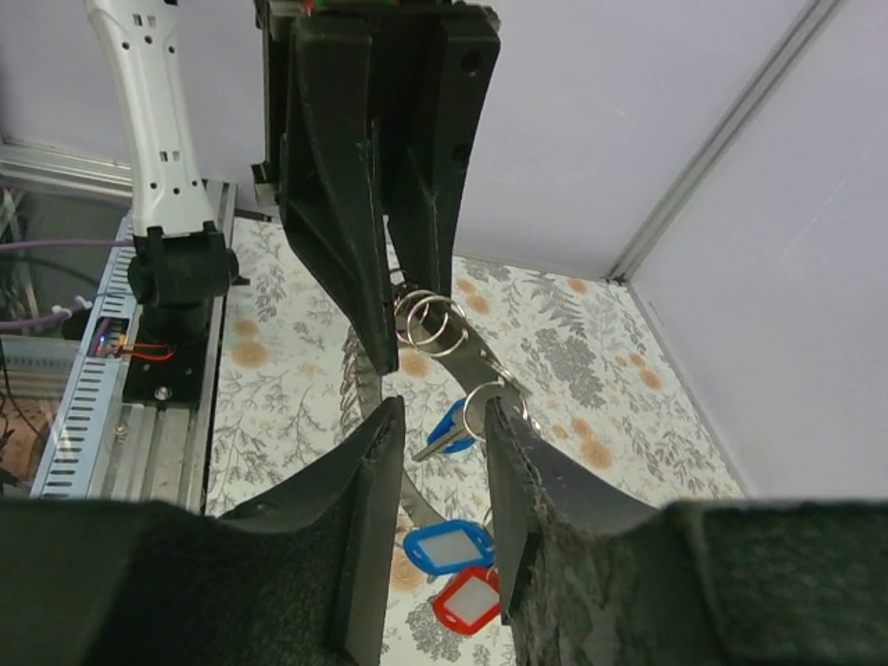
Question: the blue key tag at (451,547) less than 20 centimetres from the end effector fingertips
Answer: Yes

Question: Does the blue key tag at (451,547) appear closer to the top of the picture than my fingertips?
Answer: No

